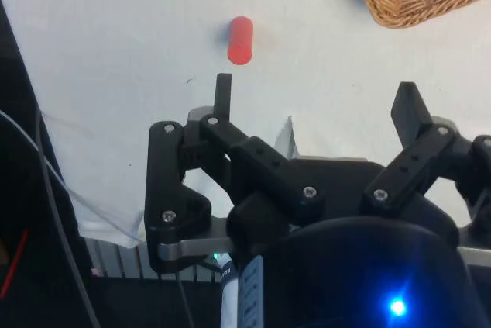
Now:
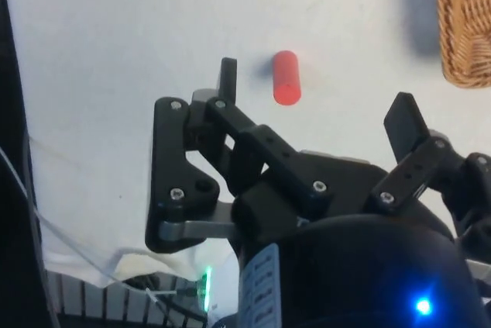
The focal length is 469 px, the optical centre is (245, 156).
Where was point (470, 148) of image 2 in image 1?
[432, 86]
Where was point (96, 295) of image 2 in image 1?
[130, 255]
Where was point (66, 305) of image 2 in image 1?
[107, 268]
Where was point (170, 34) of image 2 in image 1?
[138, 15]
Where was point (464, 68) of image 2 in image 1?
[392, 10]
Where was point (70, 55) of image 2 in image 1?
[61, 44]
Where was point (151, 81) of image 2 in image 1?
[132, 59]
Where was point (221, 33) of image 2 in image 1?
[181, 8]
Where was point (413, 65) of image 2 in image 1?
[357, 14]
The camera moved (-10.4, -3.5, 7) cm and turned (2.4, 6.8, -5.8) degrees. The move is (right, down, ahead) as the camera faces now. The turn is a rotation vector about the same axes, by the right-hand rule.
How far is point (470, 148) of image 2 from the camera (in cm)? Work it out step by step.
Same point in image 1: (432, 86)
Lens distortion: small
With the camera's turn undone = (432, 86) rotated by (-2.4, -6.8, 5.8) degrees = (374, 124)
Shift in x = 374 − 470 = -96 px
Pixels from centre = 374 − 245 = 129 px
Depth = (focal length × move right − pixels from centre × move ahead) / shift = (469 × (-10.4) − 129 × 7) / (-96) = (-4877.6 − 903) / (-96) = -5780.6 / (-96) = 60.2 cm
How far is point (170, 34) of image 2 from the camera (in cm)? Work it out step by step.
Same point in image 1: (138, 15)
Lens distortion: small
With the camera's turn undone = (138, 15) rotated by (-2.4, -6.8, 5.8) degrees = (94, 19)
Shift in x = 94 − 170 = -76 px
Pixels from centre = 94 − 245 = -151 px
Depth = (focal length × move right − pixels from centre × move ahead) / shift = (469 × (-10.4) − (-151) × 7) / (-76) = (-4877.6 − (-1057)) / (-76) = -3820.6 / (-76) = 50.3 cm
